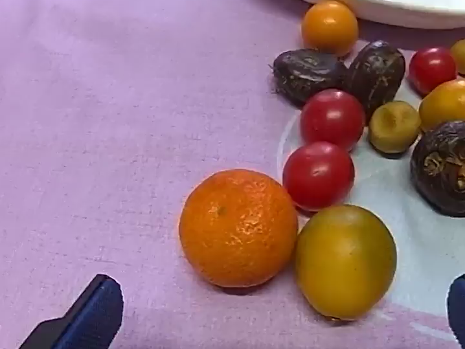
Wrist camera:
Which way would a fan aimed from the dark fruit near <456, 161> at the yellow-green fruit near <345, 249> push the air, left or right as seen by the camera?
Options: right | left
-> left
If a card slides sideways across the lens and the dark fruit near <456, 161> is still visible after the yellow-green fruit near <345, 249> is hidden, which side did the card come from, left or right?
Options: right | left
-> left
